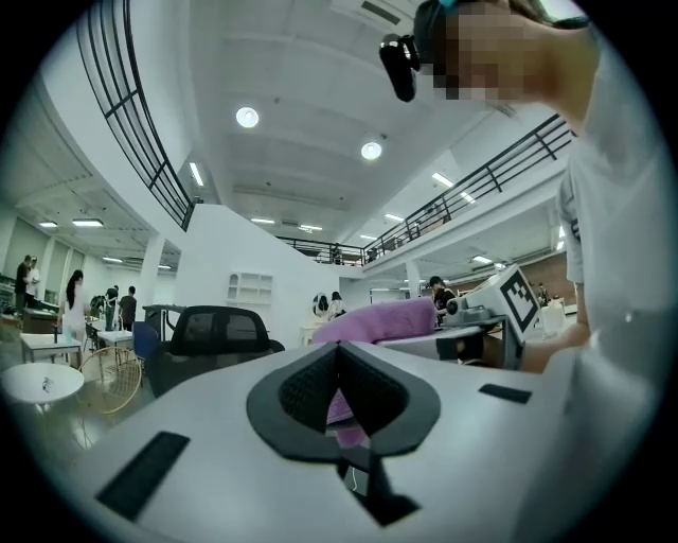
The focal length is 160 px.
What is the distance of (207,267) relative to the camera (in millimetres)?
2787

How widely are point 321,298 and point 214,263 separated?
8.140 ft

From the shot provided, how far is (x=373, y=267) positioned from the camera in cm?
545.2

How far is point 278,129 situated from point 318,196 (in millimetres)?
2969

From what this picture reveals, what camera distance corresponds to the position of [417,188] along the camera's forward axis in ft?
16.774

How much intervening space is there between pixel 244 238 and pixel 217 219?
857 millimetres

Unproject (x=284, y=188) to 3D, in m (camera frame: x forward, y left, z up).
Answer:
(5.774, 2.038, 3.043)

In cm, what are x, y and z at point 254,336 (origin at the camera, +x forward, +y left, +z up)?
(50.8, 29.2, -25.7)

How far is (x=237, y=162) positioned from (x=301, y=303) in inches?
204.56

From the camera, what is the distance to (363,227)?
776.9 centimetres

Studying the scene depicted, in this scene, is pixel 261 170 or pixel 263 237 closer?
pixel 263 237

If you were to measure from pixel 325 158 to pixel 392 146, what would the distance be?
2.095 m

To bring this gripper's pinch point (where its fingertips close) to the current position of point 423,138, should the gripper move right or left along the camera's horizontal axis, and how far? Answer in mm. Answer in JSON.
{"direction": "right", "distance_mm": 2320}

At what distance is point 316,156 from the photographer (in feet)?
14.801

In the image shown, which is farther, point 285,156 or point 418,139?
point 285,156

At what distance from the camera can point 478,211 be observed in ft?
7.086

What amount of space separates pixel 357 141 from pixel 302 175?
2.276 meters

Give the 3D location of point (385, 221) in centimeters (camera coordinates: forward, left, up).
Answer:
(718.1, -230.2, 208.4)

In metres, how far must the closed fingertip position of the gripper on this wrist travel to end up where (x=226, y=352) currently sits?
0.575

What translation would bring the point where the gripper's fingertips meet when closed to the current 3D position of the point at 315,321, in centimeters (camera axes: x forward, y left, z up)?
(330.7, 47.6, -120.8)

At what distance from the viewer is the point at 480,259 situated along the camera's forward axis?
11.683ft

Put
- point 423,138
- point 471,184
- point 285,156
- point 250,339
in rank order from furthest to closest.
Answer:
point 285,156
point 423,138
point 471,184
point 250,339

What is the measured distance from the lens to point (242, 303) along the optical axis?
9.223 feet

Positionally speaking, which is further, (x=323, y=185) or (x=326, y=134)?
(x=323, y=185)

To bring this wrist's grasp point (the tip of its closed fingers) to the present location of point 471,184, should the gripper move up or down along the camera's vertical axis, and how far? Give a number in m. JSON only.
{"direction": "up", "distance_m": 1.760}

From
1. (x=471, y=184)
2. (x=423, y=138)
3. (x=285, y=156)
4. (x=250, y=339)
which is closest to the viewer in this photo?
(x=250, y=339)

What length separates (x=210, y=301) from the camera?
263.3 centimetres
